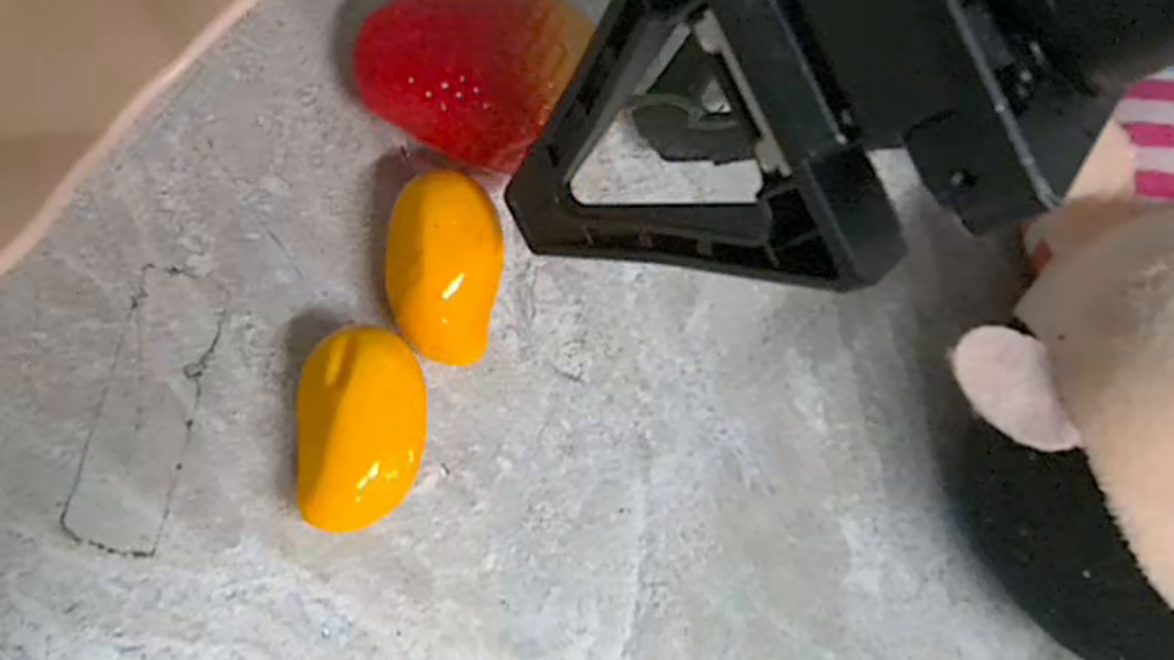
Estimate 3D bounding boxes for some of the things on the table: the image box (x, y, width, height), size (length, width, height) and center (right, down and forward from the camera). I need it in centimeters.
1. small yellow mango: [297, 326, 131, 207]; [3.3, 2.2, 2.1]; [-4.8, 1.9, 23.7] cm

